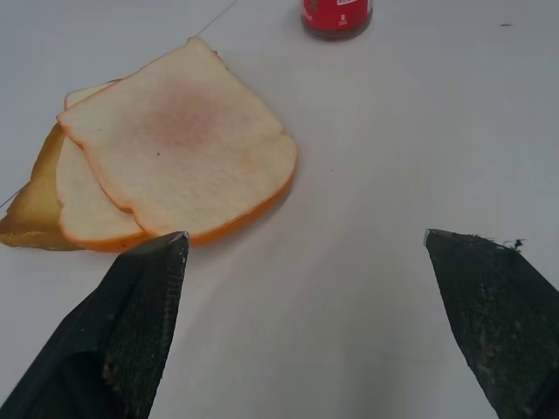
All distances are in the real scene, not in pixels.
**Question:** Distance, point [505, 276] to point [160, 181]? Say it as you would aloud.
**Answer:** sixteen centimetres

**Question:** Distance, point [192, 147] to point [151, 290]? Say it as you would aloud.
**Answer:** thirteen centimetres

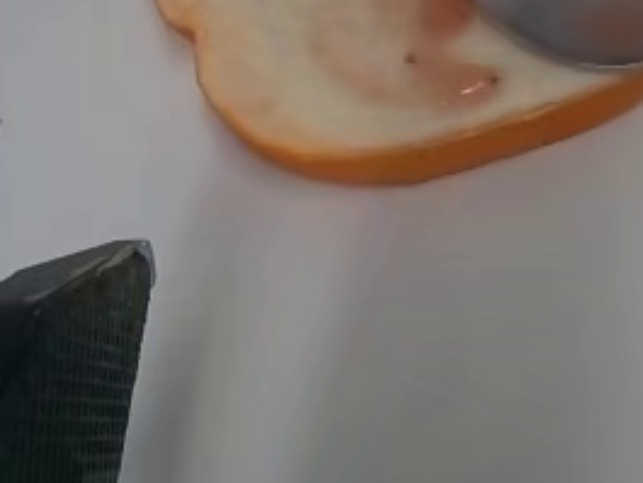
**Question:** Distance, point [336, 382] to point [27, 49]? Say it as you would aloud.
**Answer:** eight centimetres

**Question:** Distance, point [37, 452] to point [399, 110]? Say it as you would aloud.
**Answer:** eight centimetres

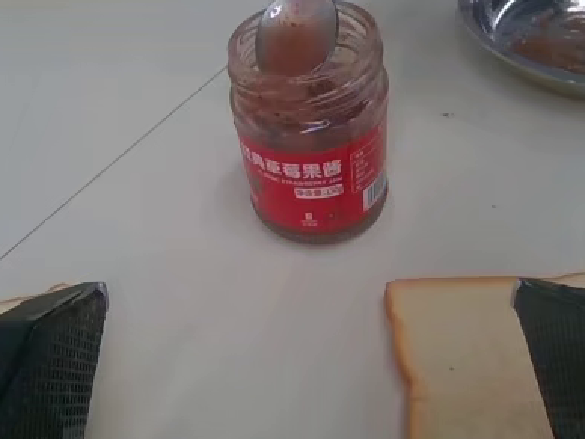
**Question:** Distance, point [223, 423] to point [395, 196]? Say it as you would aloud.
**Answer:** twelve centimetres

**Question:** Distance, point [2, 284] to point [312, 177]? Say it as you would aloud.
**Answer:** fourteen centimetres

